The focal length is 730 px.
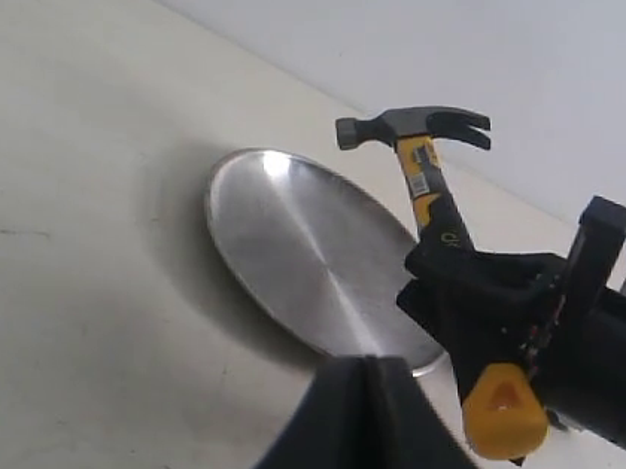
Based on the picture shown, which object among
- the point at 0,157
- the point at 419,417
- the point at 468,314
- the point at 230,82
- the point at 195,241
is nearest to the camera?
the point at 419,417

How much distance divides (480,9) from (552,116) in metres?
0.15

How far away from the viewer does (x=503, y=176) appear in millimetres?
801

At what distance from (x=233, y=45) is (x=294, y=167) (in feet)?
0.61

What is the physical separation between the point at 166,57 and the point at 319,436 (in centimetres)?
53.7

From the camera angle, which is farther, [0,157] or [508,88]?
[508,88]

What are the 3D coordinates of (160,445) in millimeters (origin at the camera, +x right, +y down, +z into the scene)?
(-67, 93, 334)

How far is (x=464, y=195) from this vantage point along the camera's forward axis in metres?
0.73

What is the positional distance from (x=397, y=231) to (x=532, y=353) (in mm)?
279

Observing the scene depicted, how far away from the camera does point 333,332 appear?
0.45 meters

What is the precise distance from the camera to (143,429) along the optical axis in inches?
13.20

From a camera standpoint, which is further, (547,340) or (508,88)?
(508,88)

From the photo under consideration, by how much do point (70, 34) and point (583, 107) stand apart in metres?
0.50

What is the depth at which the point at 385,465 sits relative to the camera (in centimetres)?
8.6

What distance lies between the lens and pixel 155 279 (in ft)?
1.33

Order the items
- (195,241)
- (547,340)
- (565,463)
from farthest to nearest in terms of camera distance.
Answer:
(565,463) > (195,241) > (547,340)

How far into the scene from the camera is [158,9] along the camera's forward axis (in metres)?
0.64

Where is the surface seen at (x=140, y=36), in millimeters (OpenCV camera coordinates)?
(-135, -156, 587)

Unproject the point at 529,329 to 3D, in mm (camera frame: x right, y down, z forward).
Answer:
(88, 39, 294)

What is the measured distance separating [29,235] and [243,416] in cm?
13.9

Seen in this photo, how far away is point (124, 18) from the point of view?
592mm

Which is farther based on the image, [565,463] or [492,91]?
[492,91]

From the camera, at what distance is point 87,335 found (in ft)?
1.16
